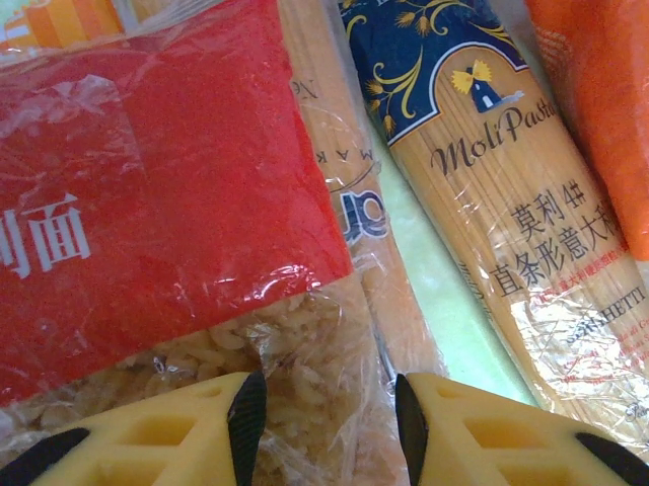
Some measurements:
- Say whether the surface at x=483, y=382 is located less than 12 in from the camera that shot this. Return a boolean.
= True
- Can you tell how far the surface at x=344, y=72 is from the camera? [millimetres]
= 143
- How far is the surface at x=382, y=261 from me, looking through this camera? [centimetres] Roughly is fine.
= 13
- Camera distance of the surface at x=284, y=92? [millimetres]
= 96
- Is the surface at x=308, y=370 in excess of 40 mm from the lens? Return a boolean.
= True
